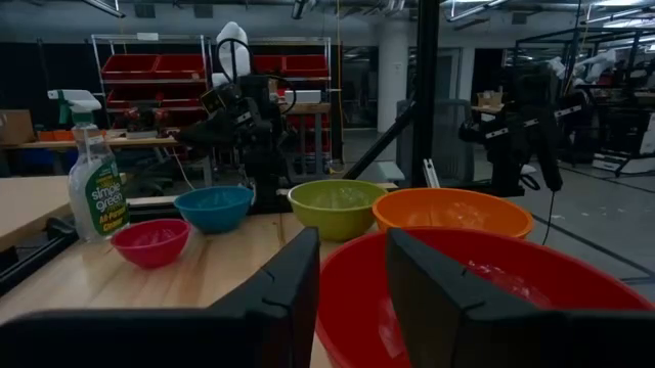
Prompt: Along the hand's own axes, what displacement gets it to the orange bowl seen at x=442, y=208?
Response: right by 6.6 in, down by 6.1 in, forward by 15.2 in

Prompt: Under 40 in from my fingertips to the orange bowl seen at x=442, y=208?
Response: yes

